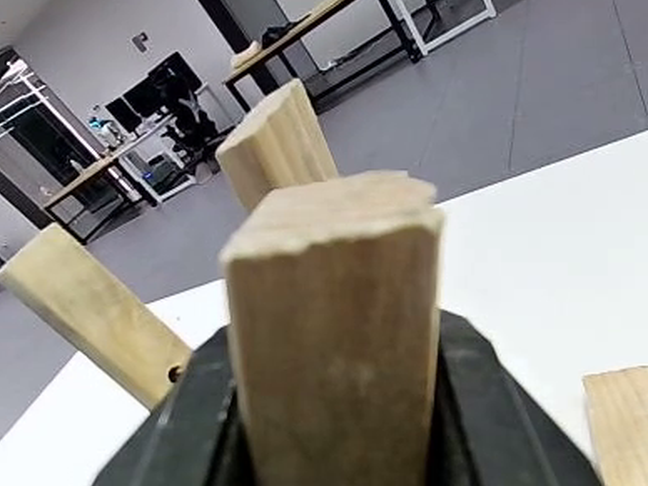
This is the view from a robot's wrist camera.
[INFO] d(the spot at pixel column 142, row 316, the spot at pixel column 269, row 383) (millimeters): 236
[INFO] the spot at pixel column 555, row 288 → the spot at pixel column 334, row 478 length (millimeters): 315
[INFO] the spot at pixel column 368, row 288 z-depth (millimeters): 56
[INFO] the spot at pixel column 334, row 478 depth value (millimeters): 64
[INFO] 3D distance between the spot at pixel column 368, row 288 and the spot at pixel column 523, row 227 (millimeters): 377
